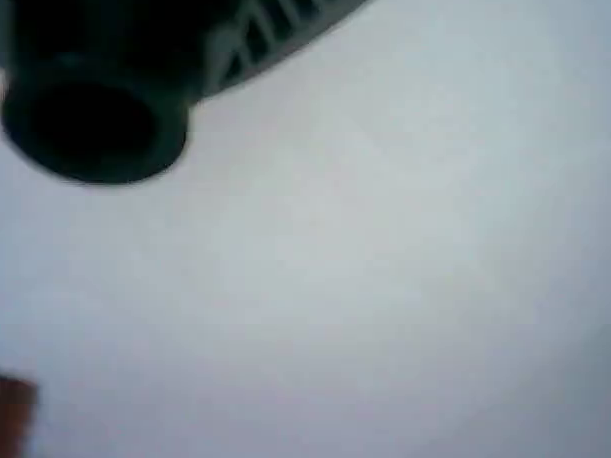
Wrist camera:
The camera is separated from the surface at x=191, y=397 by 22 centimeters.
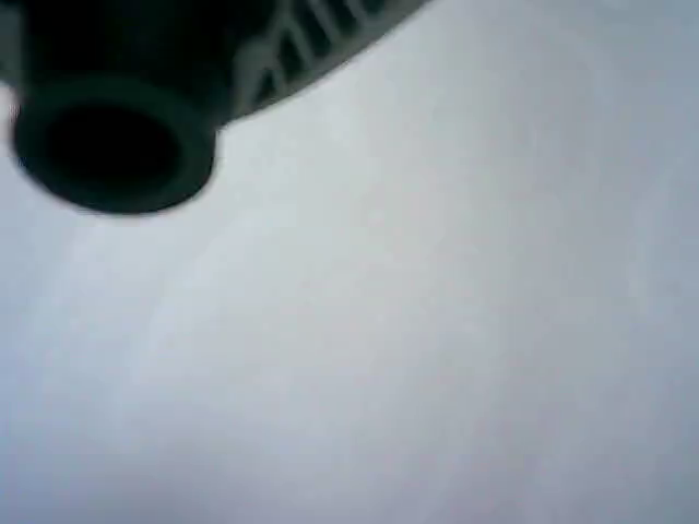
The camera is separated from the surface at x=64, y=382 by 24 centimeters.
